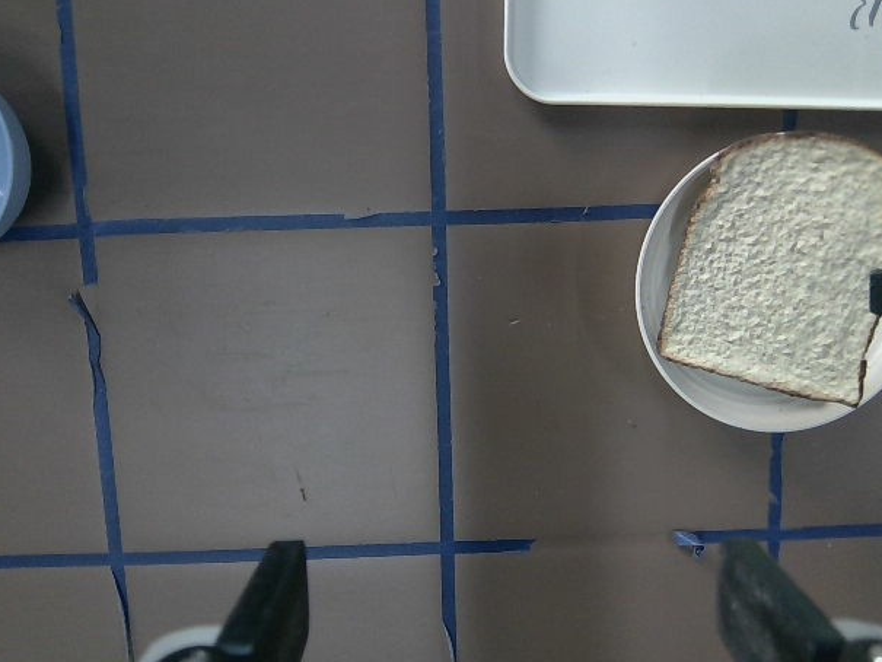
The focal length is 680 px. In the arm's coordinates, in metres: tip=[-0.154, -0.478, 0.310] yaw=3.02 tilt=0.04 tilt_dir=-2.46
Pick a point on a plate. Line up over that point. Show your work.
Plate: pixel (744, 406)
Where the gripper would land: (463, 357)
Gap right in the image ≈ 0.195 m
Gap up in the image ≈ -0.036 m
Image right, in the arm's axes = (cos(yaw), sin(yaw)) = (cos(3.02), sin(3.02)) = (-0.993, 0.121)
Image up, in the arm's axes = (-sin(yaw), cos(yaw)) = (-0.121, -0.993)
Move = gap right · image right + gap up · image up = 0.195 · (-0.993, 0.121) + (-0.036) · (-0.121, -0.993) = (-0.189, 0.059) m
Goal = tip + move = (-0.154, -0.478) + (-0.189, 0.059) = (-0.343, -0.419) m
Length of the move = √((-0.189)² + 0.059²) = 0.198 m
Lined up to begin with (within 0.02 m)? 0.198 ≥ 0.02, so no
